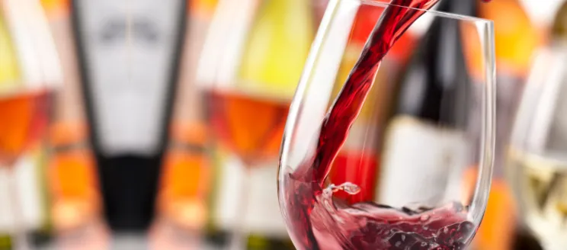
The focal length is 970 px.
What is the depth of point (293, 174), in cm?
78.9
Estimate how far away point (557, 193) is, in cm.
109.2
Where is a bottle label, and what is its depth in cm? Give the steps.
Location: (421, 165)
Endpoints: (389, 205), (450, 129)
Size in pixels = √((450 - 389)² + (205 - 129)²) = 97 px
Actual size ≈ 8.5 cm
Depth = focal length · actual size / size in pixels = 970 · 8.5 / 97 = 85.0 cm
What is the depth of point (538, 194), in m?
1.106
